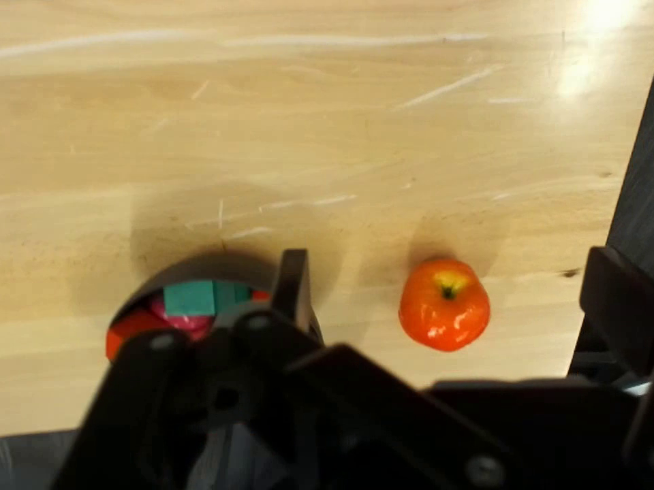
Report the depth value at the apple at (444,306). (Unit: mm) ~414 mm
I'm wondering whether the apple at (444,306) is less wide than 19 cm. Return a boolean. true
